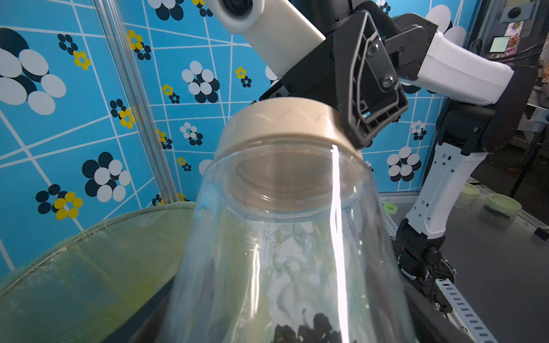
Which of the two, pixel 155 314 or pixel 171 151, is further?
pixel 171 151

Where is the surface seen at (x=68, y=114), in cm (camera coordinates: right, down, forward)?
(-46.6, -9.4, 41.4)

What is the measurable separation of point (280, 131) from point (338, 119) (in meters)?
0.032

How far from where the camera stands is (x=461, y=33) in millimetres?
553

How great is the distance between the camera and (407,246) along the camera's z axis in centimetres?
46.0

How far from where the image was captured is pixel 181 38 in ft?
1.789

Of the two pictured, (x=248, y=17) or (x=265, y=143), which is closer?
(x=265, y=143)

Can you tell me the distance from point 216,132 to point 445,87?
1.999 feet

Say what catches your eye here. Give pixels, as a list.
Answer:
- jar (282, 237)

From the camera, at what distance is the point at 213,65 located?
578 millimetres

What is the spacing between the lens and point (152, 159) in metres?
0.657

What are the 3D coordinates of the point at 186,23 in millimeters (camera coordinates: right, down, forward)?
(-272, -359, 531)

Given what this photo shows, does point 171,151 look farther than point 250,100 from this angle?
Yes

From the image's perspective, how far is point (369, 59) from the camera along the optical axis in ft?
0.355

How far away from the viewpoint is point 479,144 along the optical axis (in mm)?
316

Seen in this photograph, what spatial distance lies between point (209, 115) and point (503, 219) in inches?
40.18

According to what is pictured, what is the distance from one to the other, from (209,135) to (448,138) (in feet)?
2.129

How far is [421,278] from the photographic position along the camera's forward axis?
18.06 inches
